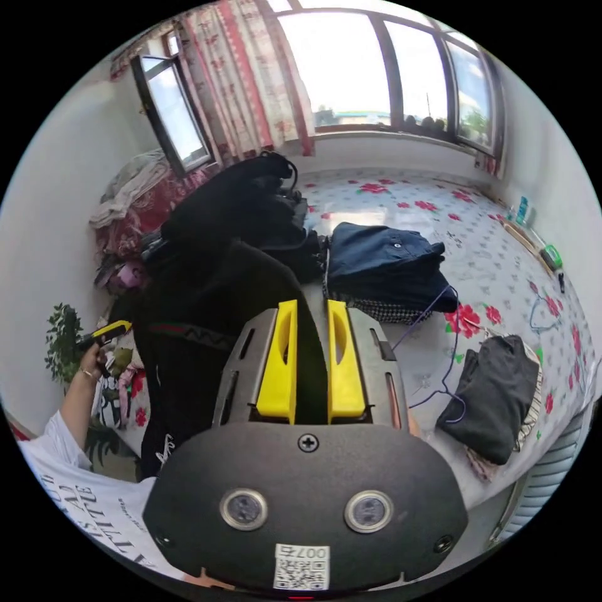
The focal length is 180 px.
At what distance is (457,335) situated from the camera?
408 mm

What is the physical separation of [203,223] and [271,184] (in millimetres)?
185

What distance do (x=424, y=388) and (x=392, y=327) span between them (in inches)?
7.77

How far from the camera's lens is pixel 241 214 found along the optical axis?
36.8 centimetres

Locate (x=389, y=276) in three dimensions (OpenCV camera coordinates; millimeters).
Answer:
(225, -78, 421)

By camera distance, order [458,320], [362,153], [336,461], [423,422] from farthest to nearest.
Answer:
[362,153]
[458,320]
[423,422]
[336,461]

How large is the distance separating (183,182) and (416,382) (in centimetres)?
189.5

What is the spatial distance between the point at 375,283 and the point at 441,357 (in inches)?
11.26

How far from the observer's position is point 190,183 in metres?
1.099

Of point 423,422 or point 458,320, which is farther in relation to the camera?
point 458,320

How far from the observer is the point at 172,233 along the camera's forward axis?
0.351 meters

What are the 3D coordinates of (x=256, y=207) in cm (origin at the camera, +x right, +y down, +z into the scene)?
(-10.6, -22.8, 36.1)

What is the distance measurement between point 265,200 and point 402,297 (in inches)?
16.33

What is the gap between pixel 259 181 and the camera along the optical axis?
12.35 inches

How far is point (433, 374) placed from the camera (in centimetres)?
37.3

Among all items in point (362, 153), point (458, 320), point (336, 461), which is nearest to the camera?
point (336, 461)

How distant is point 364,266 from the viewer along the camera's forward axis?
423mm

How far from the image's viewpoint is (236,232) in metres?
0.406

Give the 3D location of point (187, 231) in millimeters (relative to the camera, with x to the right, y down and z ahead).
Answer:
(-286, -187, 359)

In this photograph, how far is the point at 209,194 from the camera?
12.23 inches

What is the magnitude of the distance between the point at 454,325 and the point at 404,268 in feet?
0.876

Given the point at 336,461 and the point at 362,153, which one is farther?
the point at 362,153

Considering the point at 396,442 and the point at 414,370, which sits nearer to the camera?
the point at 396,442
